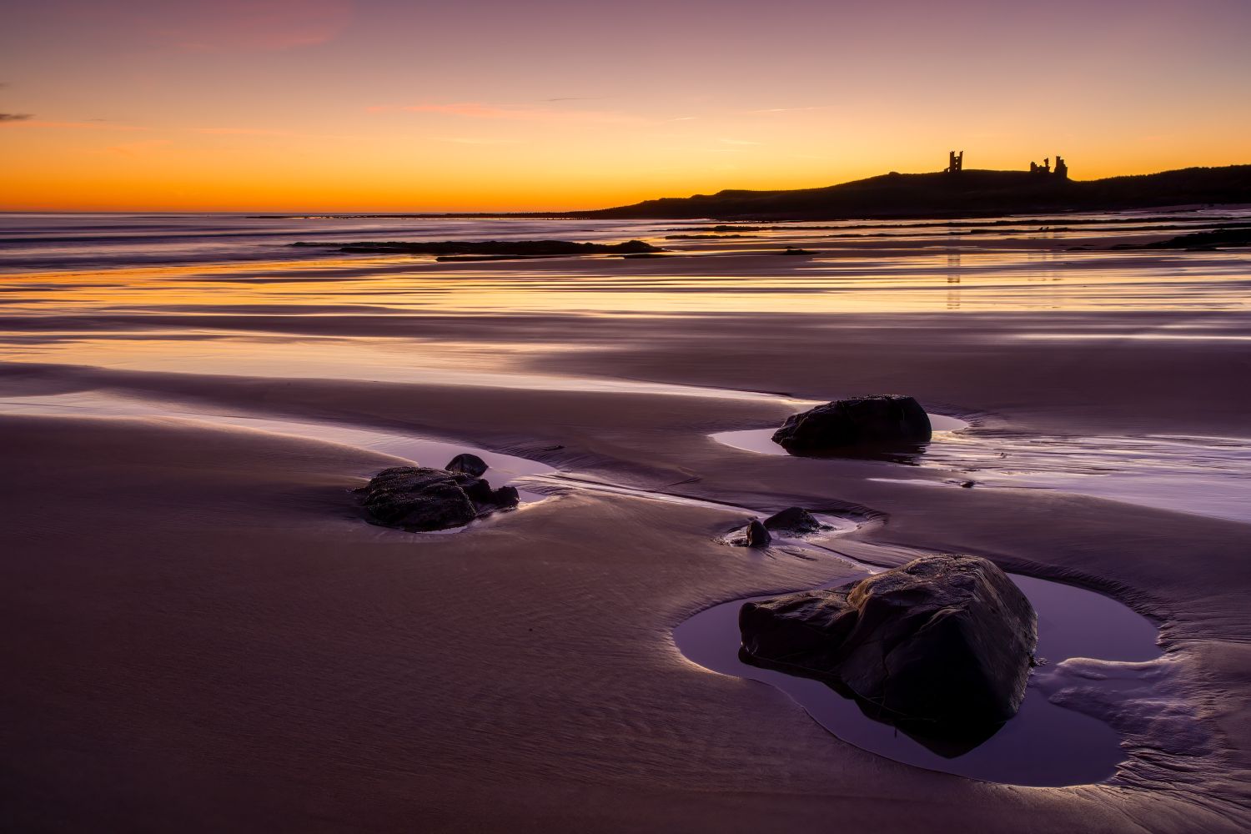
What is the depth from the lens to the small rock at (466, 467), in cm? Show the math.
Edges: (449, 461), (488, 468)
Actual size across the view ≈ 24.1 cm
Apparent size = sqrt((488 - 449)^2 + (468 - 461)^2) = 40 px
Focal length ≈ 970 px
Distance = focal length * actual size / apparent size = 970 * 24.1 / 40 = 584.4 cm
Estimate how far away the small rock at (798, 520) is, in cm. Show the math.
Edges: (764, 521), (826, 527)
Actual size across the view ≈ 32.7 cm
Apparent size = sqrt((826 - 764)^2 + (527 - 521)^2) = 62 px
Distance = focal length * actual size / apparent size = 970 * 32.7 / 62 = 511.6 cm
